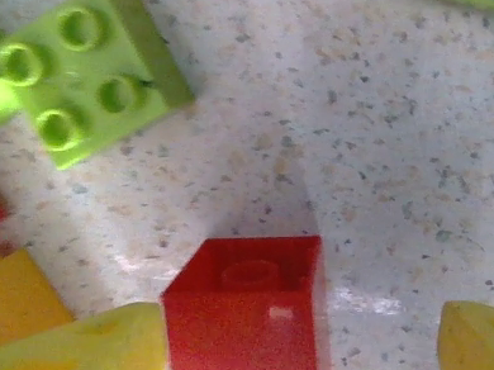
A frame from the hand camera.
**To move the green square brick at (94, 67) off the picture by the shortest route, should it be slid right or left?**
Left.

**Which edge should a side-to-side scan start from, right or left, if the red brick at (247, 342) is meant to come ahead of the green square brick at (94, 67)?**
Right.

